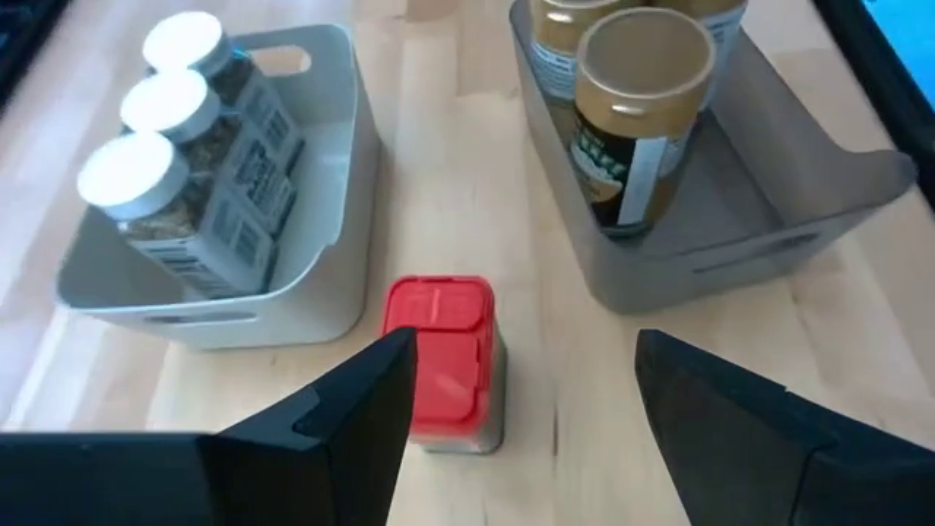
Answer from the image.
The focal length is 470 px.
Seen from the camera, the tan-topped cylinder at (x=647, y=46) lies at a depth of 20.8 centimeters.
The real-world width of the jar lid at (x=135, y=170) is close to 4.3 centimeters.
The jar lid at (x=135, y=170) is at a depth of 22.1 centimeters.
